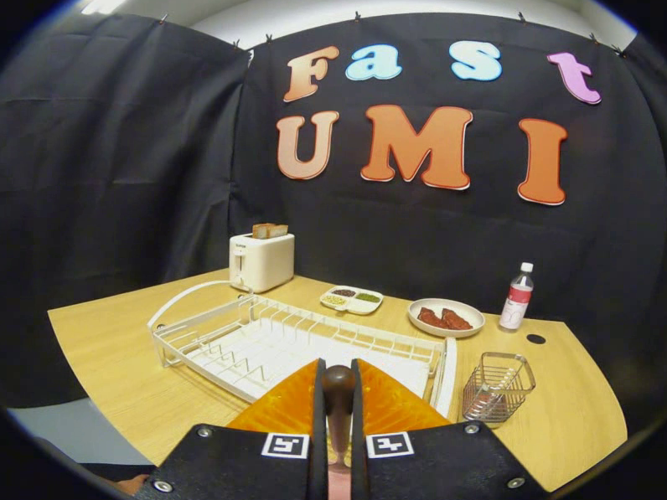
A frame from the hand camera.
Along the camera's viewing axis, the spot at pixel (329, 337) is 19 inches out.
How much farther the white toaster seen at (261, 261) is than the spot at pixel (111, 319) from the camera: 10 inches.
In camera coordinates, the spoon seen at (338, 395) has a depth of 4 inches.
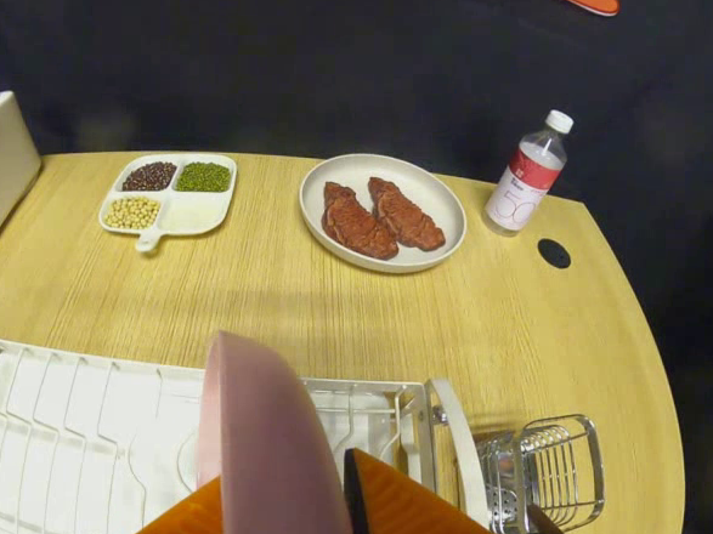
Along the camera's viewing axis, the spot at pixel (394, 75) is 19 inches out.
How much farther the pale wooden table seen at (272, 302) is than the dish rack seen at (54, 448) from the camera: 6 inches.
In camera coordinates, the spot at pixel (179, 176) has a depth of 17 inches.
